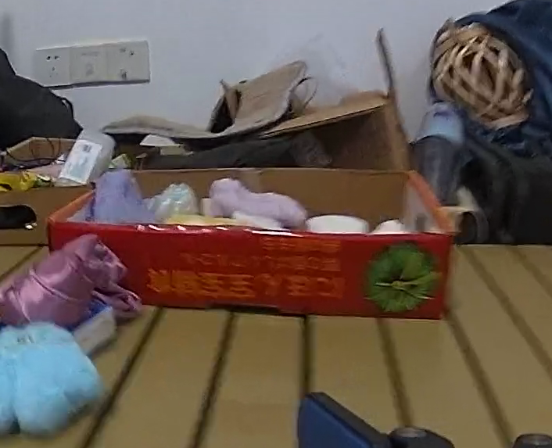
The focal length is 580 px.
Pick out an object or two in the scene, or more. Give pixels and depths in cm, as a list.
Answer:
- fluffy light-blue plush toy (24,378): 28.4 cm
- red cardboard box (252,277): 44.8 cm

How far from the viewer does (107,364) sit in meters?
0.373

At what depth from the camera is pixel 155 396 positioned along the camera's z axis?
341mm

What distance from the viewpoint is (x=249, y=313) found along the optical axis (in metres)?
0.461

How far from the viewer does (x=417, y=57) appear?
3.728 feet

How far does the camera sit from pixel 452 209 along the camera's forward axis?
686mm

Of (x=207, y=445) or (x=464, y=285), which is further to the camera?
(x=464, y=285)

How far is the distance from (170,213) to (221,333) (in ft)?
0.624

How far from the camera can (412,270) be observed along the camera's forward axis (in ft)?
1.431

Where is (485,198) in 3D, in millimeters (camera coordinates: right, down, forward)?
(254, -33, 667)

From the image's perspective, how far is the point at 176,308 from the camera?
0.467 metres

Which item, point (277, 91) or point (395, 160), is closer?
point (395, 160)

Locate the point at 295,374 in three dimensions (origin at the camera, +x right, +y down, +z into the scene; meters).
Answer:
(0.014, 0.098, 0.376)

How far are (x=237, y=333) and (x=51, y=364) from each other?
0.161m

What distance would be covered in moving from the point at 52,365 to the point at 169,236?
0.537ft

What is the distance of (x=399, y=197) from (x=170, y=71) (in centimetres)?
69.1

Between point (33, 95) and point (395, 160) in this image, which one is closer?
point (395, 160)

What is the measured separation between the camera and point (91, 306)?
1.270ft
